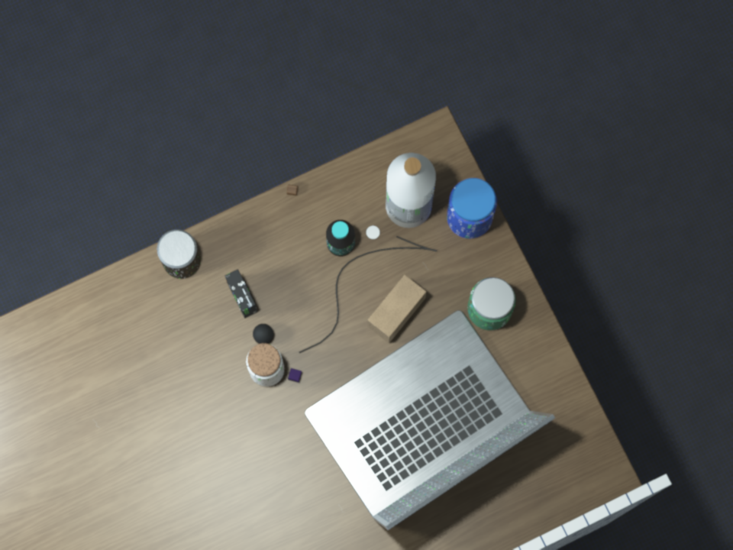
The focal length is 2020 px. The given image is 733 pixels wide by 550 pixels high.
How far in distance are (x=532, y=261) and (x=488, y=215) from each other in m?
0.901

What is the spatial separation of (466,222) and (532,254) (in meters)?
0.903

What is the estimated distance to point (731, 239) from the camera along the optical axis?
4.628 metres

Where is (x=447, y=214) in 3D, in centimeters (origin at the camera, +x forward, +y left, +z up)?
(383.5, -15.4, 11.5)

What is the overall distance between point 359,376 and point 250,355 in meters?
0.230

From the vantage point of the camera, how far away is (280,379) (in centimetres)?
380.6

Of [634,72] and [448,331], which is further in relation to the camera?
[634,72]

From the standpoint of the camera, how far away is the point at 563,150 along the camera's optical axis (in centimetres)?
466.9

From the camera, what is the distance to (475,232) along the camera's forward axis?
12.510 ft

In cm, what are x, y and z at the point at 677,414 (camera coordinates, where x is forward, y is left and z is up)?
(455.0, -70.1, -31.4)

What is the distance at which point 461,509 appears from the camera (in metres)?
3.769

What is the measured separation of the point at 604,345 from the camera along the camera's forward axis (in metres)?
4.580

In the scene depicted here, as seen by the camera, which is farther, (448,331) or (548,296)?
(548,296)

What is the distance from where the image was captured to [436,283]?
12.638ft

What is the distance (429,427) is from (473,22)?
50.94 inches

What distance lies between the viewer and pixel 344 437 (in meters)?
3.783

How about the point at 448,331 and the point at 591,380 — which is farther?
the point at 591,380
